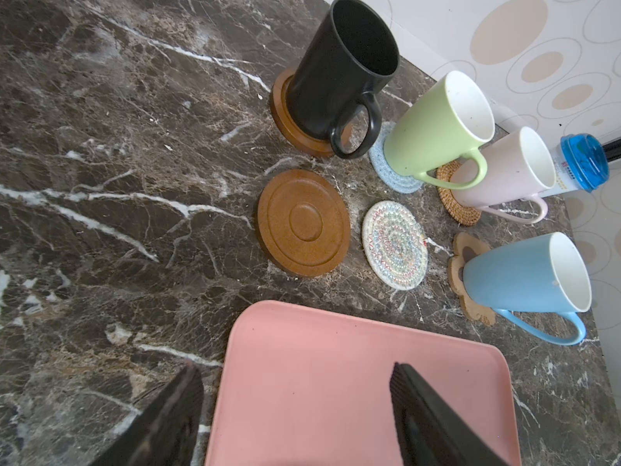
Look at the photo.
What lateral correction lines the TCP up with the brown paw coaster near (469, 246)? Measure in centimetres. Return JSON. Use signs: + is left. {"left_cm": -26.3}
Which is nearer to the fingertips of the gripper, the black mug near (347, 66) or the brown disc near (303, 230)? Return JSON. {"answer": "brown disc"}
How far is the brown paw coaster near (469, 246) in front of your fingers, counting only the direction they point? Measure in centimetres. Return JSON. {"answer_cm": 28.2}
